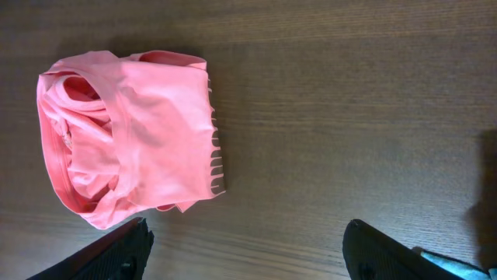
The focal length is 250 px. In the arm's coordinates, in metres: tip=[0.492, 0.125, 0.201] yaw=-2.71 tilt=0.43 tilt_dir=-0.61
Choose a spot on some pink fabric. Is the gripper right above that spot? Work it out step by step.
Pink fabric: pixel (125, 110)
Going straight down, the gripper lands at: (287, 159)
Error right in the picture: about -0.166 m
Error up in the picture: about 0.054 m
Picture right, in the arm's axes = (cos(yaw), sin(yaw)) = (cos(-2.71), sin(-2.71)) = (-0.908, -0.418)
Picture up, in the arm's axes = (-sin(yaw), cos(yaw)) = (0.418, -0.908)
Move = error right * picture right + error up * picture up = -0.166 * (-0.908, -0.418) + 0.054 * (0.418, -0.908) = (0.173, 0.020) m
Goal = tip + move = (0.492, 0.125) + (0.173, 0.020) = (0.665, 0.145) m
Length of the move = sqrt(0.173^2 + 0.020^2) = 0.174 m
Lined up (within 0.02 m)? 0.174 >= 0.02, so no
